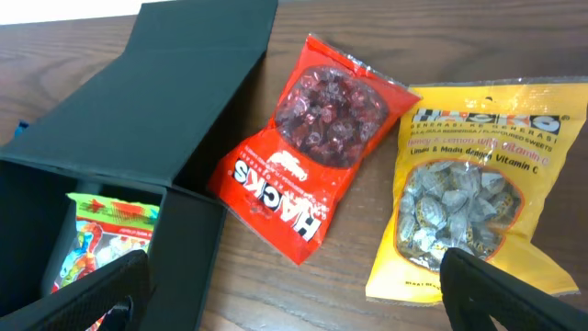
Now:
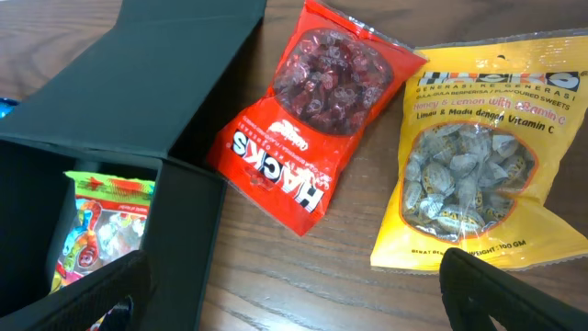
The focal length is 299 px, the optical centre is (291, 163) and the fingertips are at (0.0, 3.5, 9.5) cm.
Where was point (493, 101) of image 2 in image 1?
[482, 141]
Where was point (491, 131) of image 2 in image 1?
[480, 168]
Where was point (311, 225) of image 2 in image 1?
[309, 254]
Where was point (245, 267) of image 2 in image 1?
[242, 293]
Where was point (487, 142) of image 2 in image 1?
[476, 179]
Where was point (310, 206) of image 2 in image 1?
[307, 235]
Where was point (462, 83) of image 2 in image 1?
[453, 121]
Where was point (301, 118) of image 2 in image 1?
[301, 149]
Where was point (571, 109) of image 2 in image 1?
[554, 151]
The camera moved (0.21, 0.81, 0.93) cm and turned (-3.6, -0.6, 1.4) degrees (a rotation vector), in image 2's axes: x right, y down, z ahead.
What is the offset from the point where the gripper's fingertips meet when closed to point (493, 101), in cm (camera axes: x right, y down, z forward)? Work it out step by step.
Same point in image 1: (482, 141)
Lens distortion: small
Corrected for the turn = (482, 141) rotated by (3.6, 0.6, -1.4) degrees = (487, 117)
Disparity in y = 117 - 101 = 16 px
Pixels from centre = 117 - 163 = -46 px
Depth = (focal length · move down - pixels from centre · move ahead) / disparity = (299 · 0.81 - (-46) · 0.93) / 16 = (242.19 - (-42.78)) / 16 = 284.97 / 16 = 17.8 cm
Right of the camera ≈ 12.2 cm
Down from the camera ≈ -3.8 cm
From the fingertips = (right, down, depth) - fingertips = (12.2, -3.8, 17.8) - (0.0, 3.5, 9.5) = (12.2, -7.3, 8.3) cm
If I closed now, would that point be between the fingertips? no
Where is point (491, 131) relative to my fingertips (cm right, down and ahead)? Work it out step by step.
Same point in image 1: (480, 168)
Lens distortion: small, but there's too little parallax to triangulate reliably
Depth by eye ≈ 18.2 cm
Right of the camera ≈ 12.4 cm
Down from the camera ≈ -2.0 cm
From the fingertips = (right, down, depth) - fingertips = (12.4, -2.0, 18.2) - (0.0, 3.5, 9.5) = (12.4, -5.5, 8.7) cm
If I closed now, would that point be between the fingertips? no
